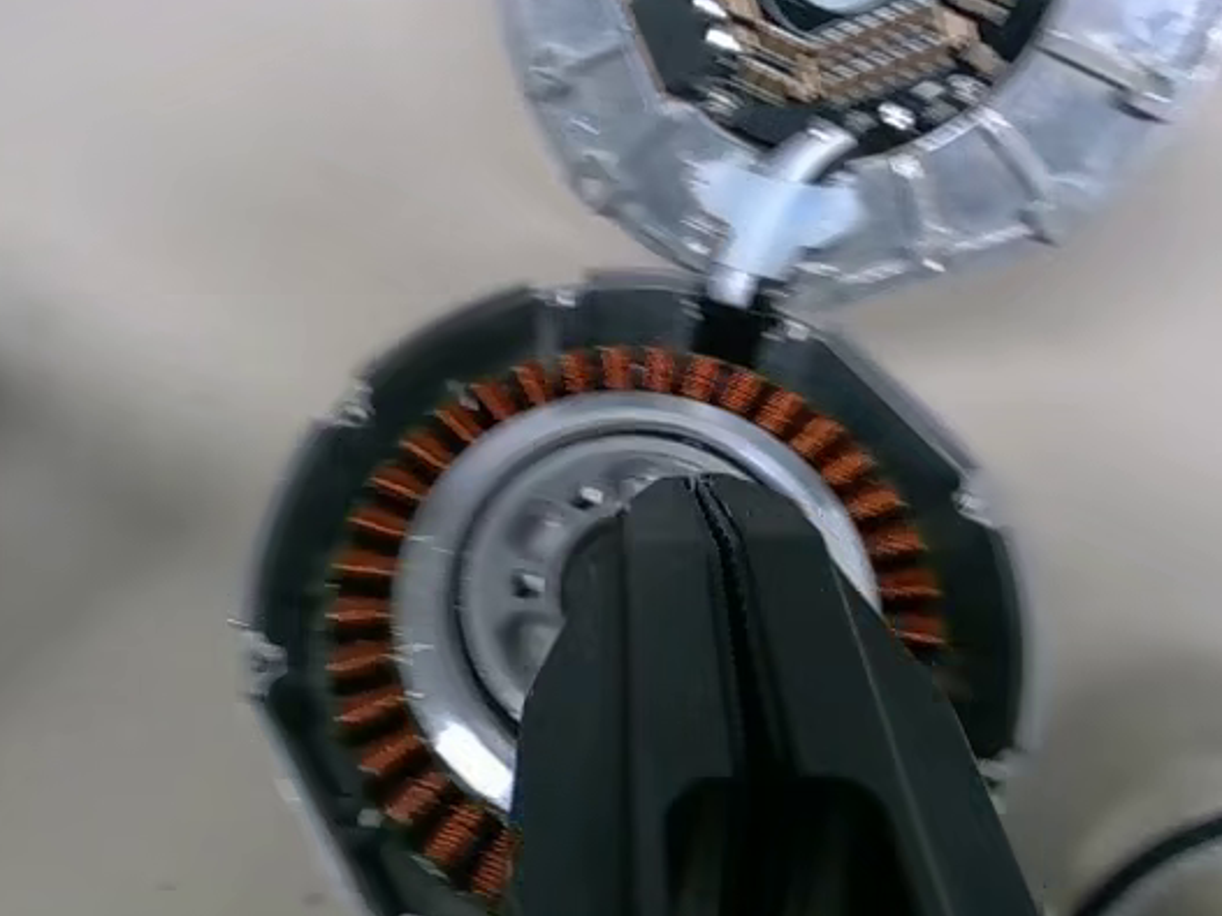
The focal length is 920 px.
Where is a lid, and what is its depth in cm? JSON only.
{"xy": [842, 75], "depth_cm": 12.0}
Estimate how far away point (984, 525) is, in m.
0.114
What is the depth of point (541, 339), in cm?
13.2
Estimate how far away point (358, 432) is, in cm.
11.9
